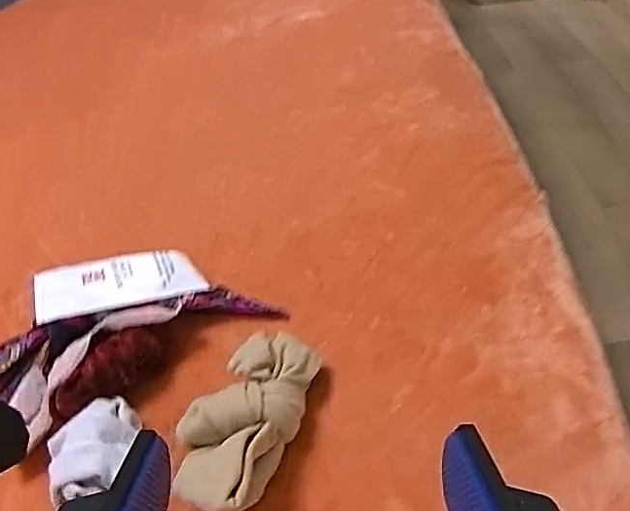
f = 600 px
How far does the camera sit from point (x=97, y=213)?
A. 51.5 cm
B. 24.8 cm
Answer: A.
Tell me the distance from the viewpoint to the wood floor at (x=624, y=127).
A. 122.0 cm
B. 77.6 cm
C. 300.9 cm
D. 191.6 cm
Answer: A.
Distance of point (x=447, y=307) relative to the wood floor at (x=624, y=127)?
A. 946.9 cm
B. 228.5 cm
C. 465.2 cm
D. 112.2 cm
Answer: D.
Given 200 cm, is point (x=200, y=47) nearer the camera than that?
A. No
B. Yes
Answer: B.
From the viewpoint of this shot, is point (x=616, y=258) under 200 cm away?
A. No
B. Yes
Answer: B.
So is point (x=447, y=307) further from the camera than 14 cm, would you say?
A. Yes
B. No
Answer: A.
